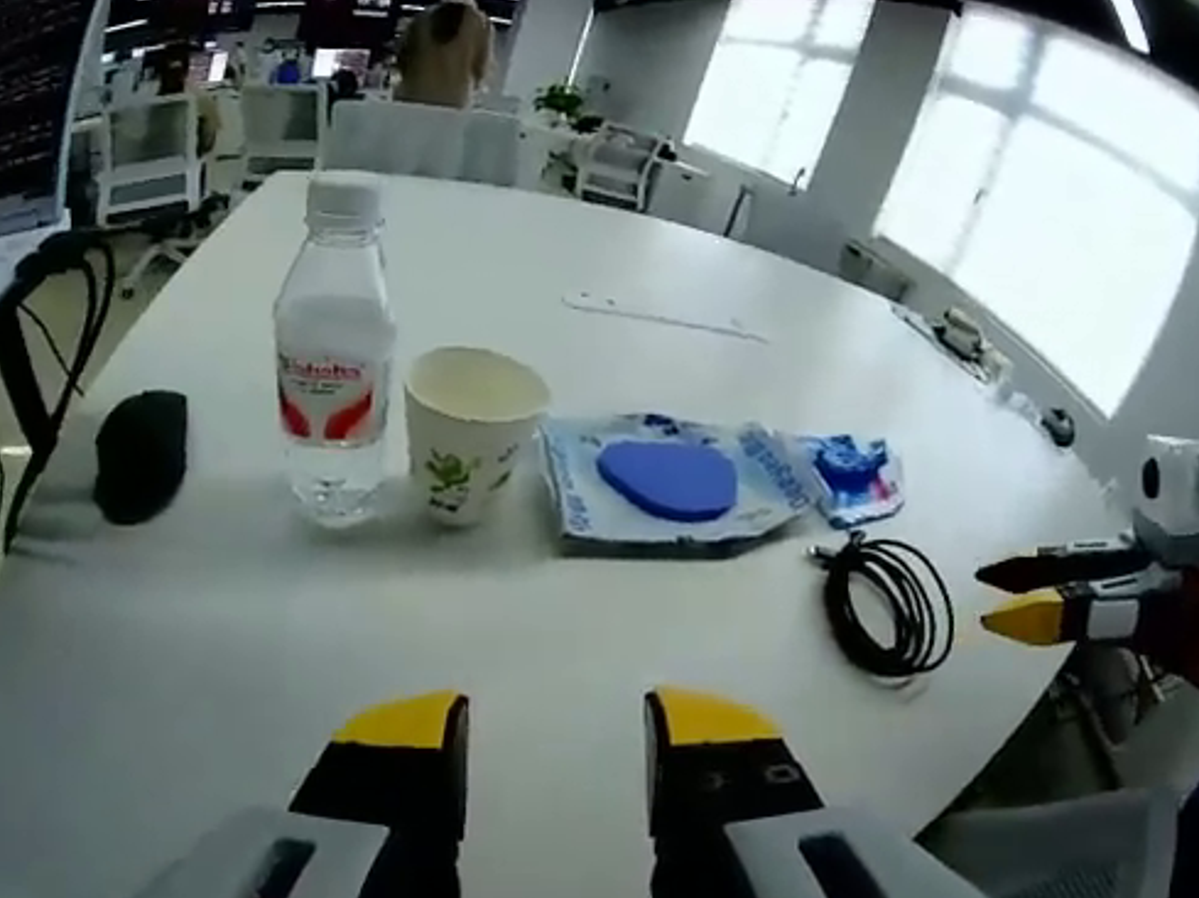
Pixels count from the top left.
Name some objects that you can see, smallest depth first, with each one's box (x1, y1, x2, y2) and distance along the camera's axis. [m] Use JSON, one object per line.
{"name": "clear plastic water bottle", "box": [272, 172, 395, 528], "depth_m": 0.185}
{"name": "black computer mouse", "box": [93, 390, 189, 525], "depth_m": 0.222}
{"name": "white paper cup", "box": [407, 348, 549, 528], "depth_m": 0.251}
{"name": "coiled black cable", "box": [812, 532, 954, 680], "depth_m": 0.288}
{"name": "blue wet wipes pack", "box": [539, 415, 819, 555], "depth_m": 0.337}
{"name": "blue plastic wrapper", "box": [799, 434, 905, 530], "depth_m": 0.417}
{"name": "office chair", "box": [324, 101, 466, 179], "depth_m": 0.890}
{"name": "office chair", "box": [459, 110, 522, 186], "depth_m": 0.998}
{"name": "office chair", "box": [240, 83, 326, 191], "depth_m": 1.869}
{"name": "green potted plant", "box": [532, 83, 586, 125], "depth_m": 3.012}
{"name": "office chair", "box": [576, 123, 667, 211], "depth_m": 3.081}

